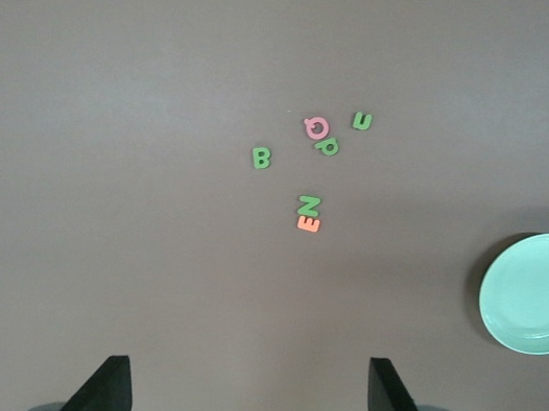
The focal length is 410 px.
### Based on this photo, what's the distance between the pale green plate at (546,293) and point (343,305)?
I get 12.7 inches.

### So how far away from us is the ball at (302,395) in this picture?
I can't see the ball here.

